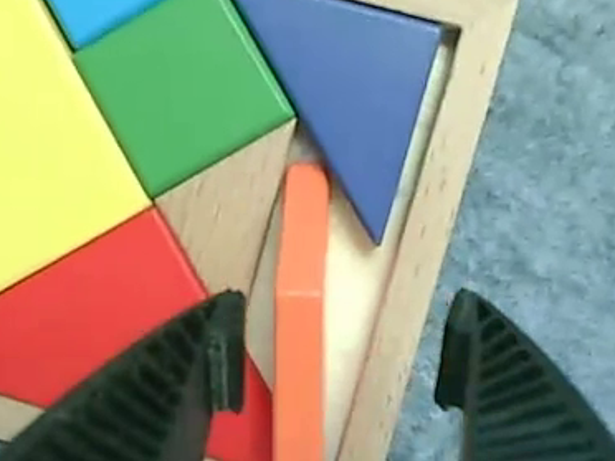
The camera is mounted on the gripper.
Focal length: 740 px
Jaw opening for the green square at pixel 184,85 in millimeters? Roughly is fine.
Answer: About 36mm.
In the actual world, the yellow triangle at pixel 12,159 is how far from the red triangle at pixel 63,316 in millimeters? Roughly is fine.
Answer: About 36mm.
